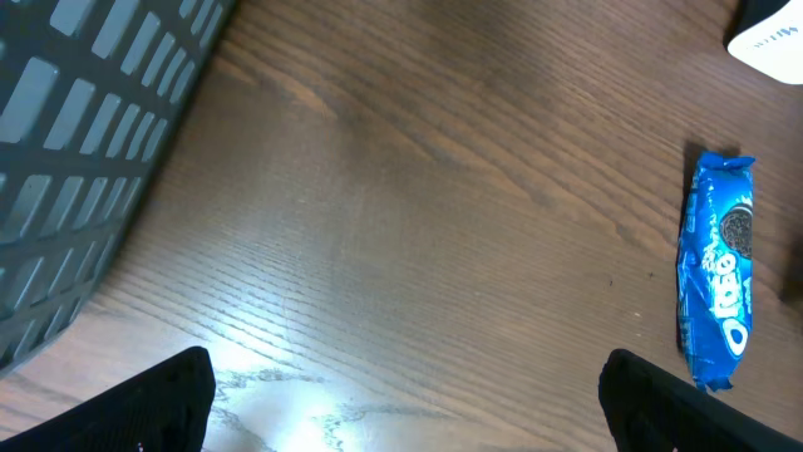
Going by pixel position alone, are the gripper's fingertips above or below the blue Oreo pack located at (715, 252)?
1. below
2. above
1

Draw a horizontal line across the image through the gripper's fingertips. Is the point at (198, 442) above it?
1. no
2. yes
1

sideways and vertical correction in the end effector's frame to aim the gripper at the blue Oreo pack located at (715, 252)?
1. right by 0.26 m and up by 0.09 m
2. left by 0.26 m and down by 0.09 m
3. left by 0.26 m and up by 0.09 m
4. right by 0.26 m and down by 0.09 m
4

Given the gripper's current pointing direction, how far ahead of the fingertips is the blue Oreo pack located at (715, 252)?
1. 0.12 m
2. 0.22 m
2

